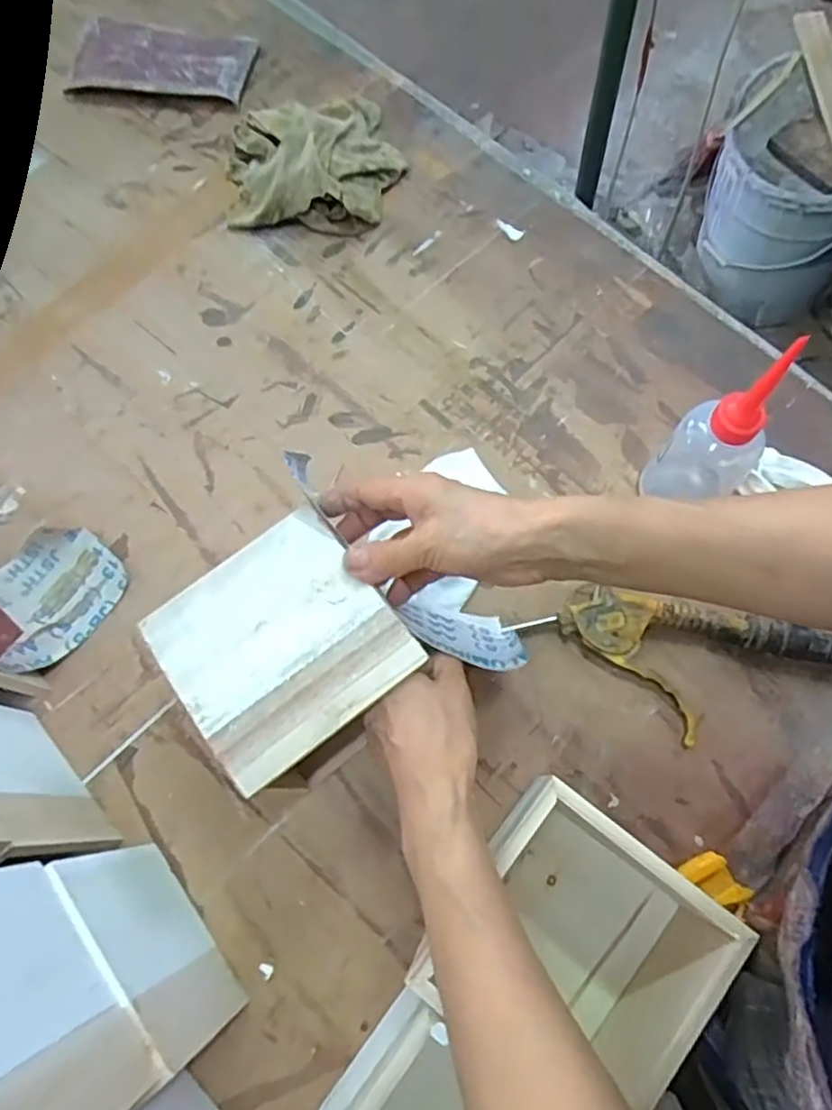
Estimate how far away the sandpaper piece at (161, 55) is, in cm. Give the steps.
Endpoints: (75, 55), (253, 69)
Real size ≈ 17.5 cm
Apparent size = √((253 - 75)² + (69 - 55)²) = 179 px
Focal length ≈ 690 px
Distance = focal length · real size / apparent size = 690 · 17.5 / 179 = 67.5 cm
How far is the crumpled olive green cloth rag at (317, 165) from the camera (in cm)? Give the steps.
Endpoints: (229, 165), (407, 165)
Real size ≈ 15.9 cm
Apparent size = 407 - 229 = 178 px
Distance = focal length · real size / apparent size = 690 · 15.9 / 178 = 61.6 cm
